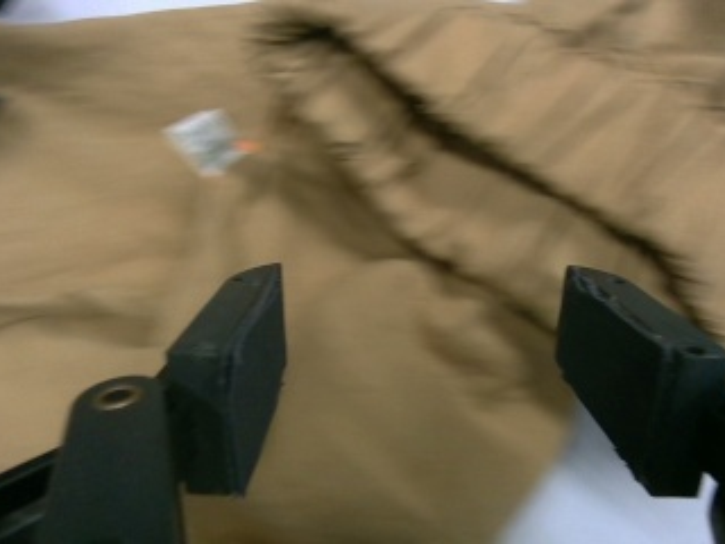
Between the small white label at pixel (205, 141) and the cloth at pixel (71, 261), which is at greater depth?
The small white label is deeper.
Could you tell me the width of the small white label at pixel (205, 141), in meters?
About 0.020 m, judging by the image.
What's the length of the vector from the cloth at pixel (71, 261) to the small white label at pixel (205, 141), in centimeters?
Around 6.1 cm, point to point.
